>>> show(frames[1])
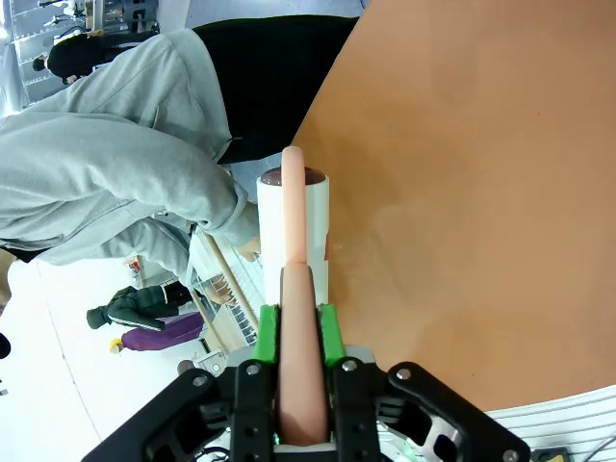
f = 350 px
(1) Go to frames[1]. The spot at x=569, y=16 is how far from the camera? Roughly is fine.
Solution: I'd estimate 21 cm.
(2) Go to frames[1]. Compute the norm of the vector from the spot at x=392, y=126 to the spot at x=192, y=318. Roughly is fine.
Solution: Somewhere around 429 cm.
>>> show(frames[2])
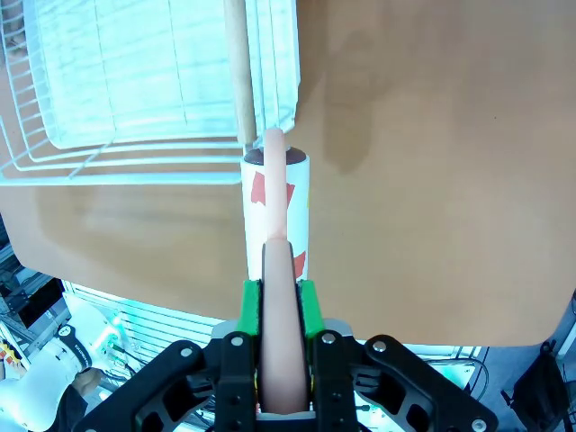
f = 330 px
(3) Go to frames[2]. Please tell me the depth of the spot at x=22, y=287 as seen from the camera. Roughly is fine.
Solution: Around 143 cm.
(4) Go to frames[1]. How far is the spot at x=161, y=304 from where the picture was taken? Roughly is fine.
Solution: About 346 cm.
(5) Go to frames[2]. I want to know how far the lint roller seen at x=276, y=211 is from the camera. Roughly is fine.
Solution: I'd say 16 cm.
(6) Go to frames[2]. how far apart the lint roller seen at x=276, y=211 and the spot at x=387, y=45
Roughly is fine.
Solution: Estimated: 24 cm.
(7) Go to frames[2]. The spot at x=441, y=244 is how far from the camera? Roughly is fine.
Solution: Somewhere near 35 cm.
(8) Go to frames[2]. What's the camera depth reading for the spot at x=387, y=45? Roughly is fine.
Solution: Close to 28 cm.
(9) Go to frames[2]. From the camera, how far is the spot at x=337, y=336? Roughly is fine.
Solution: About 11 cm from the camera.
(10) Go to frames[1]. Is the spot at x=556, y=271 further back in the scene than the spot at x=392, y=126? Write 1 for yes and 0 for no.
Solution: 0
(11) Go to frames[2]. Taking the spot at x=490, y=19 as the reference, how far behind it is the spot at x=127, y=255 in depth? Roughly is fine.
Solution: Close to 25 cm.
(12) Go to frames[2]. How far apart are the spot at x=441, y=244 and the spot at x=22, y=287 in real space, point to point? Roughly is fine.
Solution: Roughly 206 cm in a straight line.
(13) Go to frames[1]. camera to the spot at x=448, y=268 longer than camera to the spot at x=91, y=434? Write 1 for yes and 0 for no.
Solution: 0
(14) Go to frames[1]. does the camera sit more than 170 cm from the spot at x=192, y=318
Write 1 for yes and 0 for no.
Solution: 1
